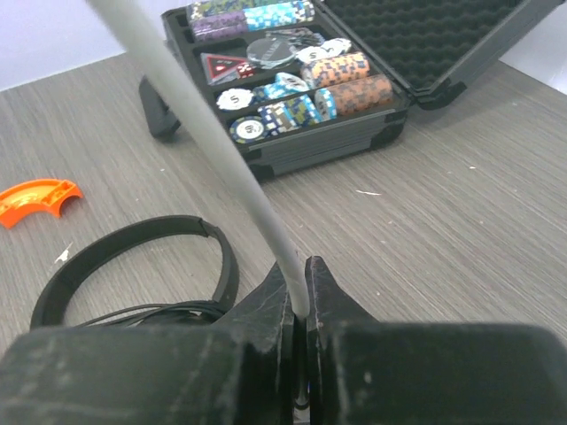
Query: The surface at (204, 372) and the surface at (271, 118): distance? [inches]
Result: My estimate is 14.1 in.
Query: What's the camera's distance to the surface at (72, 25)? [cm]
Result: Depth: 60.5 cm.
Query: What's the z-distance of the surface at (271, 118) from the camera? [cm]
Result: Somewhere near 37.4 cm.
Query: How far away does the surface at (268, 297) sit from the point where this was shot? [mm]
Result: 98 mm from the camera.
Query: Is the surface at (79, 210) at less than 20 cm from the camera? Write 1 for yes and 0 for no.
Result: 0
